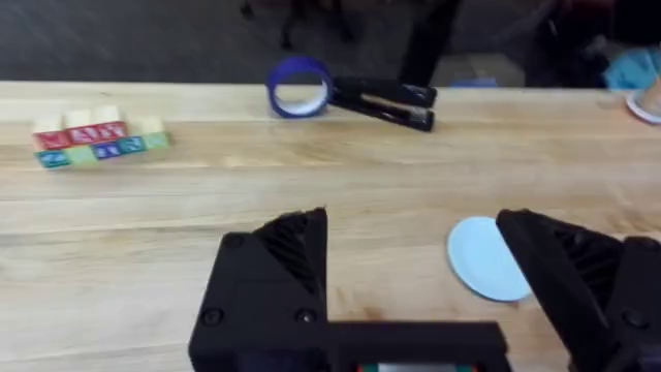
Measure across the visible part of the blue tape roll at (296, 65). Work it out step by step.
Physical size ≈ 9.2 cm
Edges: (299, 56), (299, 117)
Apparent size = 117 − 56 = 61 px
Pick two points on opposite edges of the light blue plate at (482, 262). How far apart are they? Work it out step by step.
Physical size ≈ 10.9 cm
Edges: (461, 221), (503, 301)
Apparent size = √((503 − 461)² + (301 − 221)²) = 90 px
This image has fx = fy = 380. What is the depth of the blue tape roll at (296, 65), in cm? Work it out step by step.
Depth = focal length × physical size / apparent size = 380 × 9.2 / 61 = 57.3 cm
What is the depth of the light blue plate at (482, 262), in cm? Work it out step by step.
Depth = focal length × physical size / apparent size = 380 × 10.9 / 90 = 46.0 cm
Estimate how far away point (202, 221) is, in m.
0.465
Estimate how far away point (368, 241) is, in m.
0.473
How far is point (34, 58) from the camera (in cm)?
212.8
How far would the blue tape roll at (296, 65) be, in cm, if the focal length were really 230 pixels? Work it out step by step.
Depth = focal length × physical size / apparent size = 230 × 9.2 / 61 = 34.7 cm
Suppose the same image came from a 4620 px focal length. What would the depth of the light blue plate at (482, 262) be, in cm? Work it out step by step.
Depth = focal length × physical size / apparent size = 4620 × 10.9 / 90 = 559.5 cm
